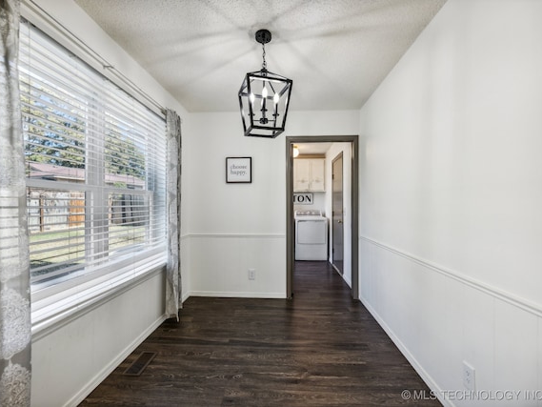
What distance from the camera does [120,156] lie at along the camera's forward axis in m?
1.99

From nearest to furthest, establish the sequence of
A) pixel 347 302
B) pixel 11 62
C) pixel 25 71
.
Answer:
pixel 11 62 < pixel 25 71 < pixel 347 302

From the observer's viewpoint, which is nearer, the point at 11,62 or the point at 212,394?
the point at 11,62

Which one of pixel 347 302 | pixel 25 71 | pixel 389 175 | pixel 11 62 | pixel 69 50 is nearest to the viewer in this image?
pixel 11 62

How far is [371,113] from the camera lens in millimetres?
2800

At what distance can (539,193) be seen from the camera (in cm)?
95

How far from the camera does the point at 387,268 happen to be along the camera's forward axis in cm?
239

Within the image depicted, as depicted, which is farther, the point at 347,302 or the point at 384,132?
the point at 347,302

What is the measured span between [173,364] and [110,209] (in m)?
1.28

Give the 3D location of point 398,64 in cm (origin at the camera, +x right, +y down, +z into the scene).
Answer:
(109, -118, 214)

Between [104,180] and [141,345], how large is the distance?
1.45 meters

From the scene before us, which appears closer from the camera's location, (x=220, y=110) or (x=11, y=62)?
(x=11, y=62)

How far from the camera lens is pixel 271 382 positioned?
5.65ft

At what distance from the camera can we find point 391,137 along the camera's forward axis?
2310 mm

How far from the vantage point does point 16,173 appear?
106 cm

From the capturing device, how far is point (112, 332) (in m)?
1.86

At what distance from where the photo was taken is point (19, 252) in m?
1.06

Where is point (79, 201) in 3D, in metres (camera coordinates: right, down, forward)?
(-1.21, -0.01, 1.58)

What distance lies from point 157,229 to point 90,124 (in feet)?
3.96

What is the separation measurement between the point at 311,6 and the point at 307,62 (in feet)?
2.05

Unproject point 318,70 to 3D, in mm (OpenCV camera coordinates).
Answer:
(430, -1205, 2270)

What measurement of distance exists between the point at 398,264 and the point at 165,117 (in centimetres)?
266

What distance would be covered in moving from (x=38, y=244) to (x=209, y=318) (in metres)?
1.79
